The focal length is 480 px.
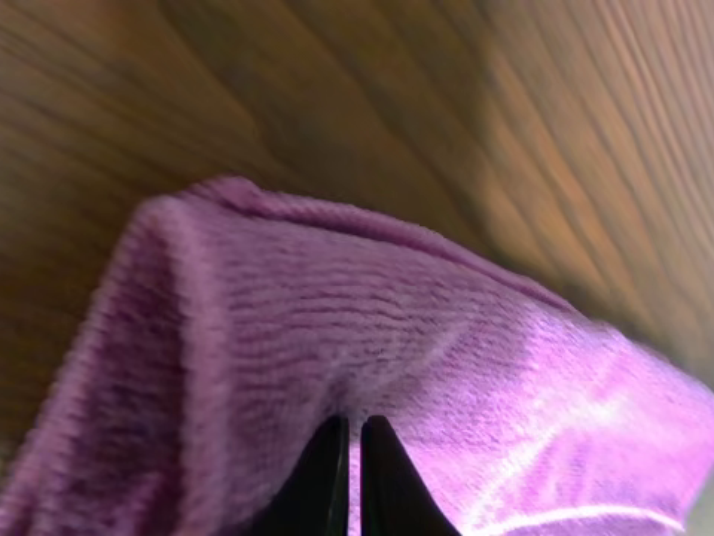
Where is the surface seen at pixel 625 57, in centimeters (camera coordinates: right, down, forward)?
(8.5, -6.6, 15.2)

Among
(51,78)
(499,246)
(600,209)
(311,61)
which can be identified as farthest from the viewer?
(600,209)

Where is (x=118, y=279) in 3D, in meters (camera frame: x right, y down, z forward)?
(-0.039, 0.002, 0.078)

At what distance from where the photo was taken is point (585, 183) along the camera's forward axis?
161 millimetres

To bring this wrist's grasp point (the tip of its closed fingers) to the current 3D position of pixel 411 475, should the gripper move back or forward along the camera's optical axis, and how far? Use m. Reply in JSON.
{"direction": "back", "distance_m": 0.028}

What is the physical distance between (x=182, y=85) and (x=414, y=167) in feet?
0.18

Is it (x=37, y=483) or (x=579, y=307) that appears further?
(x=579, y=307)

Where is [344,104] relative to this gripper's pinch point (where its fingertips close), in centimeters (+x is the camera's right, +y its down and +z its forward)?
(-0.1, -6.7, 0.4)

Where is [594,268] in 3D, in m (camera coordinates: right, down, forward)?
(0.089, 0.000, 0.182)

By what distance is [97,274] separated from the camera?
81 mm

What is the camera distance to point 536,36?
126 millimetres

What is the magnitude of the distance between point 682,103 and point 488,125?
10.8 centimetres

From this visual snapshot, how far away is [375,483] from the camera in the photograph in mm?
67

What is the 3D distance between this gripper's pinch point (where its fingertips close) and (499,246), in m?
0.08

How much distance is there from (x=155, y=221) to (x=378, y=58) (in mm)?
56

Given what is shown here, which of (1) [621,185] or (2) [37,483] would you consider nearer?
(2) [37,483]

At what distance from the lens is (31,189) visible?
0.07m

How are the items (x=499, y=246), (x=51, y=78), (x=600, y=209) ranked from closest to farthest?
(x=51, y=78) < (x=499, y=246) < (x=600, y=209)

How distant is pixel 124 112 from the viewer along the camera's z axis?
3.01 inches

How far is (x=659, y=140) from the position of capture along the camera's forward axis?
181mm

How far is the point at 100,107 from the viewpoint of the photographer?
0.07 m

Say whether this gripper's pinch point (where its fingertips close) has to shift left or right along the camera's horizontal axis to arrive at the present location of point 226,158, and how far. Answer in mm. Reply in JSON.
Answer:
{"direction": "left", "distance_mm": 22}

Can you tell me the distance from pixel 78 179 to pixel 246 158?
2.8cm

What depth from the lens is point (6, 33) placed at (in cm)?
6.5

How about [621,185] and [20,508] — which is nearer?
[20,508]

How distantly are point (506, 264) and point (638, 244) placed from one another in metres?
0.09

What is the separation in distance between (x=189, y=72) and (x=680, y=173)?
201 mm
